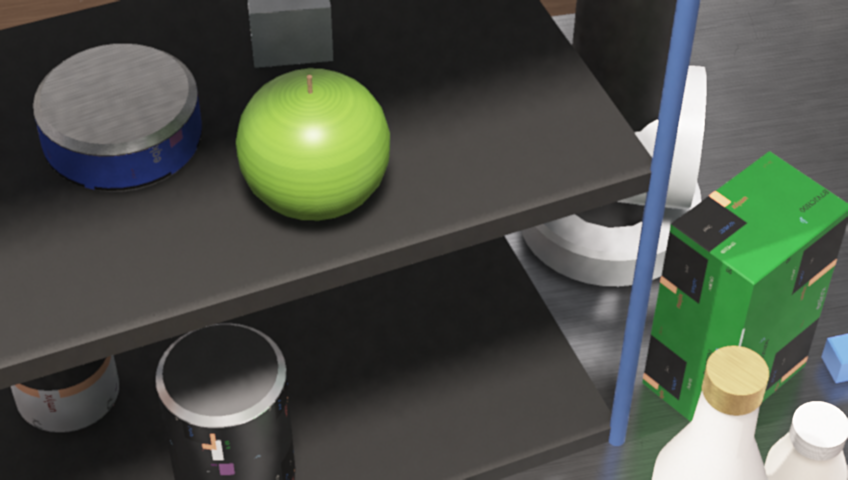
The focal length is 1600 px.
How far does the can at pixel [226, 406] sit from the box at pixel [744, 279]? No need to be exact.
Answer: 304 mm
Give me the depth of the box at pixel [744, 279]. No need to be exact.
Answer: 919 mm
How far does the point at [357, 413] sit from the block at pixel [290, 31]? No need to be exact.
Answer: 269 mm
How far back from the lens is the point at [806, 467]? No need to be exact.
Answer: 879 mm
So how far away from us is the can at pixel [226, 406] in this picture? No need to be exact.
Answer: 894 mm
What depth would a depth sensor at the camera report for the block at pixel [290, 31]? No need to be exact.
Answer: 884 mm
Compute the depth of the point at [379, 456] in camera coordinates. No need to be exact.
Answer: 1004 mm
